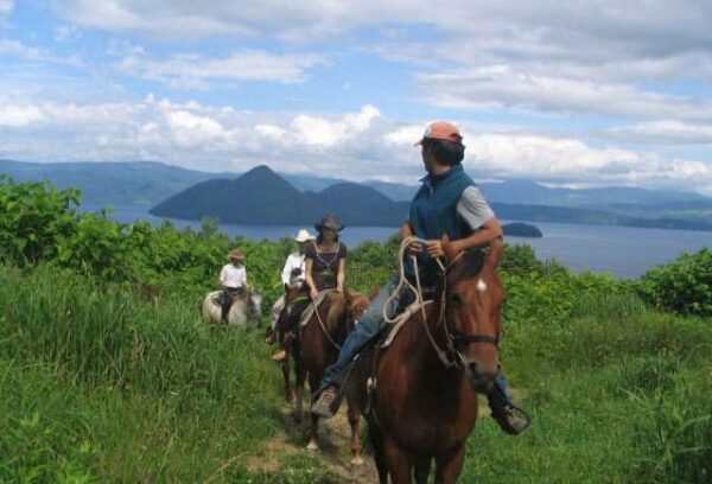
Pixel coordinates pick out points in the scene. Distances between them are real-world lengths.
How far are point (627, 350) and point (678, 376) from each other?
538 centimetres

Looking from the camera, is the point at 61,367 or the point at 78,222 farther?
the point at 78,222

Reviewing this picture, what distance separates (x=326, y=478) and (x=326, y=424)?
268cm

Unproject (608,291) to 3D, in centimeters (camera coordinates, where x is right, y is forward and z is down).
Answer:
(629, 1862, 123)

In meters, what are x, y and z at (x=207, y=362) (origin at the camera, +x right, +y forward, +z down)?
(-1.56, 7.82, 1.26)

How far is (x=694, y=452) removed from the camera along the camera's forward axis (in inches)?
216

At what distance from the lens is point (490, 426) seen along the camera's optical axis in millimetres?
8977

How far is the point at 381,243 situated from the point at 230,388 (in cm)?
2452

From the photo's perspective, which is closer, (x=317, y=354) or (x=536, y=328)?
(x=317, y=354)

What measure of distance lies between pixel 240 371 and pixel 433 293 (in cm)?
374

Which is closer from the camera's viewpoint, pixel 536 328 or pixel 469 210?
pixel 469 210

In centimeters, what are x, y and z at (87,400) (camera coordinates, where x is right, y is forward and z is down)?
(-218, 607, 129)

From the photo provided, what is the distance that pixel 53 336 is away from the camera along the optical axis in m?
6.79

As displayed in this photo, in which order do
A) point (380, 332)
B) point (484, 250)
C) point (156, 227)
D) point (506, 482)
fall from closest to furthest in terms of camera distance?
point (484, 250) < point (380, 332) < point (506, 482) < point (156, 227)

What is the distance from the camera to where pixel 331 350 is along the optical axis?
9.45m

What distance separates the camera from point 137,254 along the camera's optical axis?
1362 cm

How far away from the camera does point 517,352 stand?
46.0 ft

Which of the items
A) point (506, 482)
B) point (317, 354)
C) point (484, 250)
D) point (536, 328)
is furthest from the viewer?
point (536, 328)

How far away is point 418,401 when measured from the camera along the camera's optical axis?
16.7 feet

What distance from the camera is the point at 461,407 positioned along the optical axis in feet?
16.7

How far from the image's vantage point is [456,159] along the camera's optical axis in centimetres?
537

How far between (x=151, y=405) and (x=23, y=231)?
4.72m

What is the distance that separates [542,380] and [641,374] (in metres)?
2.02
